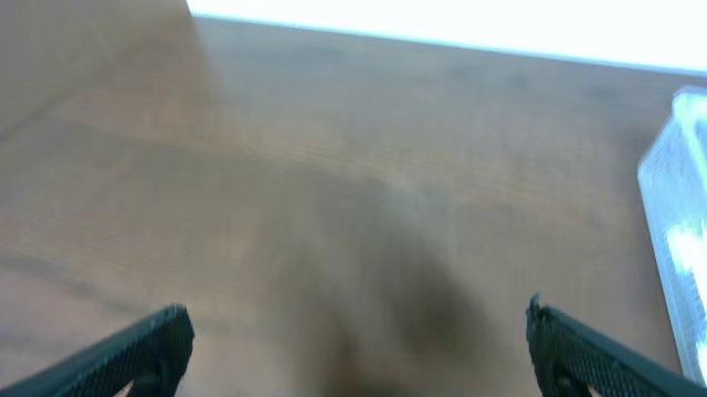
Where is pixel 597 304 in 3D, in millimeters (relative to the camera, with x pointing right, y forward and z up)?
(200, 295, -88)

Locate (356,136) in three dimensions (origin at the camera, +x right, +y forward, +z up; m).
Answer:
(0.001, 0.440, 0.077)

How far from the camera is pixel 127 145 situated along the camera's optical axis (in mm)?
433

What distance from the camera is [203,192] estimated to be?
381 millimetres

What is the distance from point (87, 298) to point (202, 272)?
0.096 metres

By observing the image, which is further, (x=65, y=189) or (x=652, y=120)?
(x=652, y=120)

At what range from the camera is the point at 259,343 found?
0.909ft

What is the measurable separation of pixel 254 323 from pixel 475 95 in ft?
1.330

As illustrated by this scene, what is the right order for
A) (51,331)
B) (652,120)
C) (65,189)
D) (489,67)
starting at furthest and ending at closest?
(489,67)
(652,120)
(65,189)
(51,331)

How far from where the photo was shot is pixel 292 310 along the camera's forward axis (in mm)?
295

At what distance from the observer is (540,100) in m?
0.486

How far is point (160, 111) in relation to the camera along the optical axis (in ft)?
1.566

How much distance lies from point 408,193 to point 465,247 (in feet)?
0.270

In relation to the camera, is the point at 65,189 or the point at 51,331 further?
the point at 65,189

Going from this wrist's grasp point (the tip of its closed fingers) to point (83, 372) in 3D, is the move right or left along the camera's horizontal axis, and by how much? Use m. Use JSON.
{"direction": "left", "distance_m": 0.046}

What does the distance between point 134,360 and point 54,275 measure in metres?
0.334

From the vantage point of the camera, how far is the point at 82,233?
1.141 feet

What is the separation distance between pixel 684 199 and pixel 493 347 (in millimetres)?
204

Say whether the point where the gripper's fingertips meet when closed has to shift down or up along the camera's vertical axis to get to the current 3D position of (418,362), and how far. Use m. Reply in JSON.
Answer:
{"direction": "down", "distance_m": 0.088}

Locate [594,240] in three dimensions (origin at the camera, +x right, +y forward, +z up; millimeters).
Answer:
(227, 337, -39)

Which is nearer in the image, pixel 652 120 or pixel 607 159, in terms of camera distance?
pixel 607 159

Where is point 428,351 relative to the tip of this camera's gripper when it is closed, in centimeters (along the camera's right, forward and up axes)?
(5.6, 17.7, -8.2)

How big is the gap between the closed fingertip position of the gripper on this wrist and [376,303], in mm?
210

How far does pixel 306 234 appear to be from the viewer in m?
0.344

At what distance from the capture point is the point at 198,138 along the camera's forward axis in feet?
1.443

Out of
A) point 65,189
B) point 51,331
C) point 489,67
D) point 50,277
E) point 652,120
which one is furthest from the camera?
point 489,67
